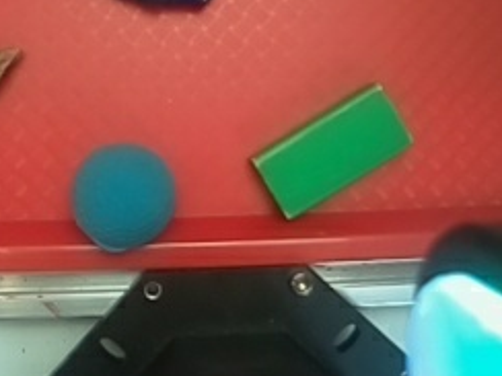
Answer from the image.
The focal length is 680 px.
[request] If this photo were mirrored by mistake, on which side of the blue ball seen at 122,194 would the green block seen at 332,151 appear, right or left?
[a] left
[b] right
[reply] a
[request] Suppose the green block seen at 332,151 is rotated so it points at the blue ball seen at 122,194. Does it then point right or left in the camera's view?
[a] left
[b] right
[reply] a
